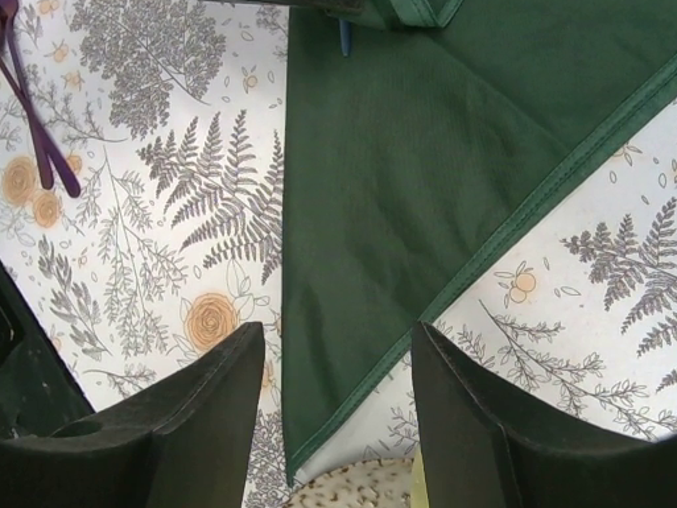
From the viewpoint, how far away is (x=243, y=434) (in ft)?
0.40

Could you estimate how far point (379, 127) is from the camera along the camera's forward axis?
303 millimetres

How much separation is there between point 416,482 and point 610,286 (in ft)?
0.48

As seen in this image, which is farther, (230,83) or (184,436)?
(230,83)

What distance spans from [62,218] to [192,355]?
15.6 cm

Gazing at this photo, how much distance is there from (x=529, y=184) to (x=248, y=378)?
19.9cm

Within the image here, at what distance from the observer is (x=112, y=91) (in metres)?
0.38

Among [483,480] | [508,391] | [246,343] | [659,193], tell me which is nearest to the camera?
[483,480]

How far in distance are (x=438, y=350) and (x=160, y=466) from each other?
7.0 cm

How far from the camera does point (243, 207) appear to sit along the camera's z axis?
333mm

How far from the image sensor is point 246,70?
13.51 inches

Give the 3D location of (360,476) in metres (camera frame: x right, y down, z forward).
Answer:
(0.012, 0.122, 0.281)

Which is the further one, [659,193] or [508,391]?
[659,193]

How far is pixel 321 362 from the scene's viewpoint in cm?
29.8

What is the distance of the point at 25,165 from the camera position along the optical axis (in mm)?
411

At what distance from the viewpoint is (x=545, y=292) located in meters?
0.26

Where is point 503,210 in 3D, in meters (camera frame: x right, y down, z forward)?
(0.087, -0.023, 0.273)

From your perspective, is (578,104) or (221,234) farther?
(221,234)

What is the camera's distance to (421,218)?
28.9 centimetres

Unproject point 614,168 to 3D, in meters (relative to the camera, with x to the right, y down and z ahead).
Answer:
(0.138, -0.043, 0.258)

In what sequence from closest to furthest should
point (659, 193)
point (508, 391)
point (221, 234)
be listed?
point (508, 391) → point (659, 193) → point (221, 234)

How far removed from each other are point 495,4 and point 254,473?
0.30m

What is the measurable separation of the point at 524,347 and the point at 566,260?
0.05 metres
